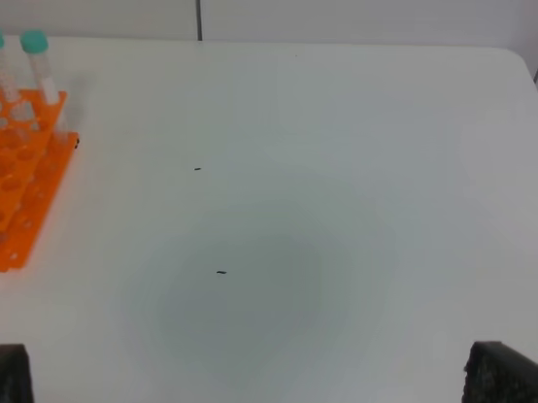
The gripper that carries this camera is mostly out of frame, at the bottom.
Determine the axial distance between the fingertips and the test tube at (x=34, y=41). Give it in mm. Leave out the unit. 402
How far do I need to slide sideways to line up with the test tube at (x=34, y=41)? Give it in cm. 15.7 to the left
